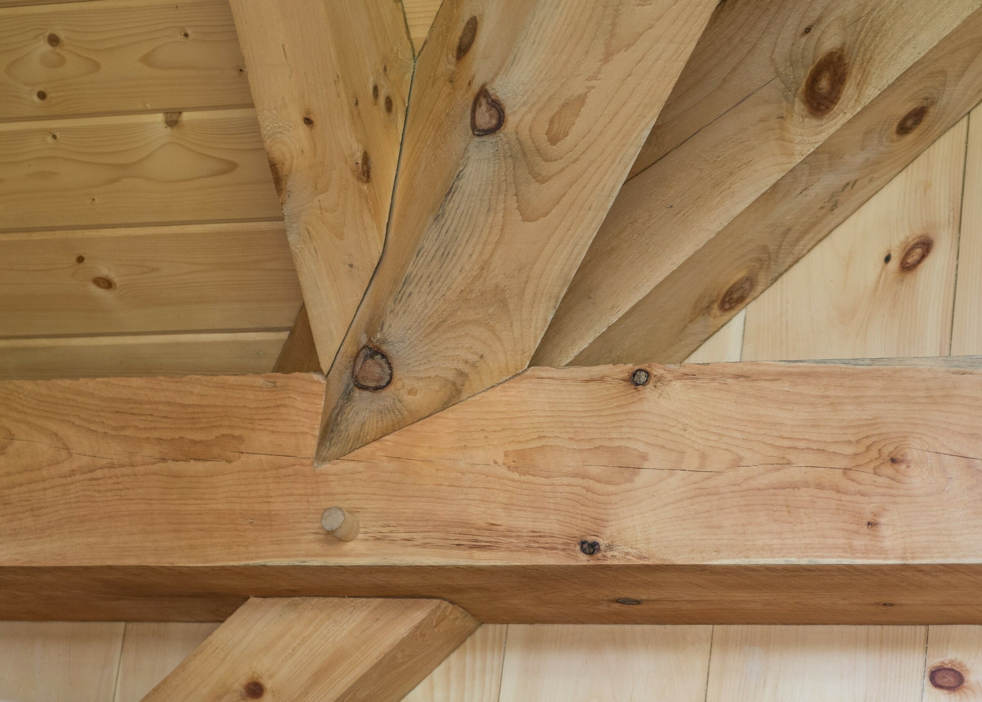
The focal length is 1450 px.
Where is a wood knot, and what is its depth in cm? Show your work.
Pixel: (826, 82)
Edges: (812, 114), (841, 48)
Span in the image = √((841 − 812)² + (114 − 48)²) = 72 px
Physical span ≈ 7.3 cm
Depth = focal length × physical span / span in the image = 1450 × 7.3 / 72 = 147.0 cm
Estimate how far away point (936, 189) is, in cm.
162.8
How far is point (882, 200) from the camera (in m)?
1.648
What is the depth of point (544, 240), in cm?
134.2
